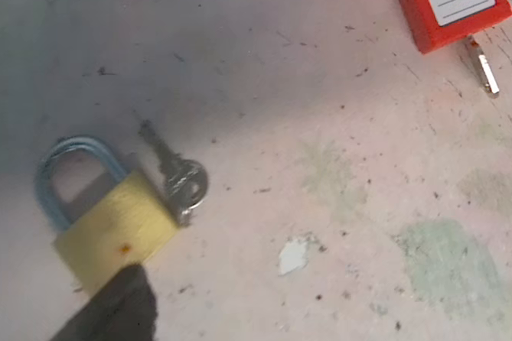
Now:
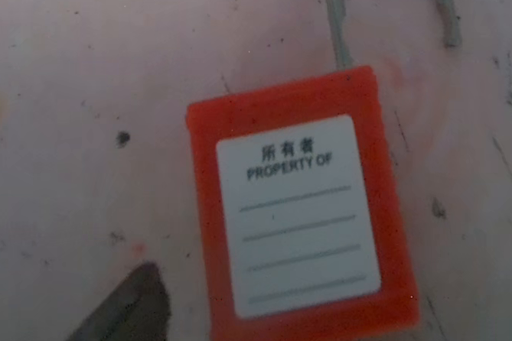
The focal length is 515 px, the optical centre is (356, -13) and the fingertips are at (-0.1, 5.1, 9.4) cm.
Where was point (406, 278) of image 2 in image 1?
out of view
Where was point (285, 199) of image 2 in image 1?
out of view
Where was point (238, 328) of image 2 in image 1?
[440, 30]
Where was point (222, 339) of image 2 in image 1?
[434, 35]
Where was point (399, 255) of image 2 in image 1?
out of view
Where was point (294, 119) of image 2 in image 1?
out of view
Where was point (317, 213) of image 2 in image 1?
out of view
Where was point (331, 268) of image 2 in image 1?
out of view
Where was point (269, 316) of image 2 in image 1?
[452, 23]
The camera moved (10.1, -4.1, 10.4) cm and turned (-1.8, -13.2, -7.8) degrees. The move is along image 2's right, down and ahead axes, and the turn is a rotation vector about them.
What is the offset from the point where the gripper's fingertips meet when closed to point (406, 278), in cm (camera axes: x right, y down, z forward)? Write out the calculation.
Match in image 1: out of view, so can't triangulate
Estimated depth ≈ 9.6 cm
Right of the camera ≈ 0.9 cm
Down from the camera ≈ 5.0 cm
Offset = (right, down, depth) - fingertips = (0.9, 5.0, 9.6) - (-0.1, 5.1, 9.4) = (1.0, -0.1, 0.2) cm
Between the fingers? yes
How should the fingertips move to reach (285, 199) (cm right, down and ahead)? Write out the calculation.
Match in image 1: out of view, so can't triangulate
Estimated depth ≈ 10.0 cm
Right of the camera ≈ -1.4 cm
Down from the camera ≈ 3.8 cm
Offset = (right, down, depth) - fingertips = (-1.4, 3.8, 10.0) - (-0.1, 5.1, 9.4) = (-1.3, -1.3, 0.6) cm
Between the fingers? maybe
